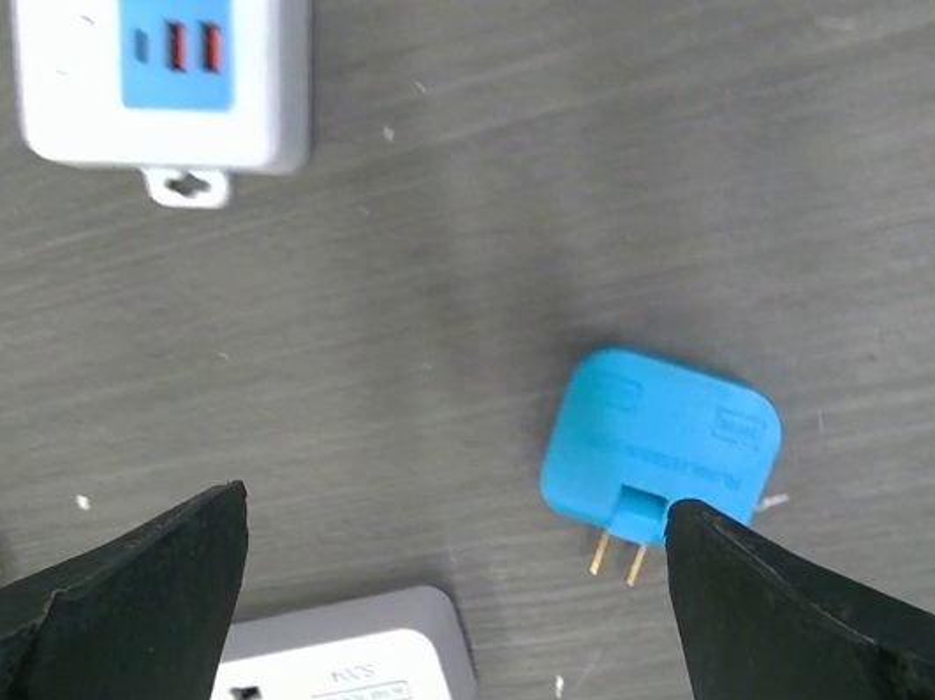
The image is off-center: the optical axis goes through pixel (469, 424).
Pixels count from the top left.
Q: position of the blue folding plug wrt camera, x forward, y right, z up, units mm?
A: (227, 58, -4)
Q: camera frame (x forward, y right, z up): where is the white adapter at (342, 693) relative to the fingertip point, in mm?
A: (99, -38, -71)
